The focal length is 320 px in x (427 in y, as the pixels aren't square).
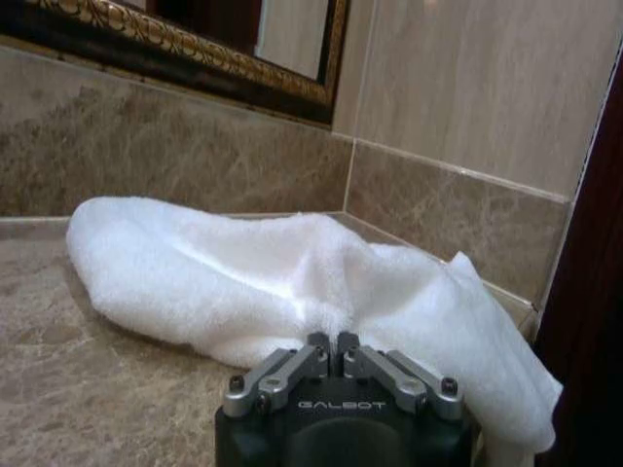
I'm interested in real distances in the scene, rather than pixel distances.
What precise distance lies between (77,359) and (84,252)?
74 millimetres

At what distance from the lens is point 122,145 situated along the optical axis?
339mm

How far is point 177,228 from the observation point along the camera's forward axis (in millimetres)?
245

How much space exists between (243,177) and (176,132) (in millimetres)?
104

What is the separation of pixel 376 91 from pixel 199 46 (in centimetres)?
34.3

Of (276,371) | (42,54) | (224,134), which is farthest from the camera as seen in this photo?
(224,134)

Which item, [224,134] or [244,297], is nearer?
[244,297]

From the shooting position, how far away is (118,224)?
0.767 feet

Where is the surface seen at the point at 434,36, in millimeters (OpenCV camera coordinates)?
(200, -252, 529)

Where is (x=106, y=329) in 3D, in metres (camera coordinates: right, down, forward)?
(-0.127, 0.042, 0.193)

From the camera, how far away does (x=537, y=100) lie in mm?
436

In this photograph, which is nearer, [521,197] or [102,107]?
[102,107]

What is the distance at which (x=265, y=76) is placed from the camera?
0.437m

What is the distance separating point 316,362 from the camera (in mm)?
152

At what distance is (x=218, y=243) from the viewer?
236 millimetres

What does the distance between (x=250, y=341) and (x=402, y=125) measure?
1.509ft

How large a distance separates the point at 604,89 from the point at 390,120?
28.9 centimetres

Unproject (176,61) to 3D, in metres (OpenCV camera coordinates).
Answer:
(-0.156, -0.149, 0.357)

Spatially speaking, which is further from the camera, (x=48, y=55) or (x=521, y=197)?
(x=521, y=197)

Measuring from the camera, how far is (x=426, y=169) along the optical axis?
1.713 feet

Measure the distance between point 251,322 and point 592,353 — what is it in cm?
43.0

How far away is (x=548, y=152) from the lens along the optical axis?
42.7 centimetres

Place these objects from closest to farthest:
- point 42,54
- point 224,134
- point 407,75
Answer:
point 42,54 → point 224,134 → point 407,75
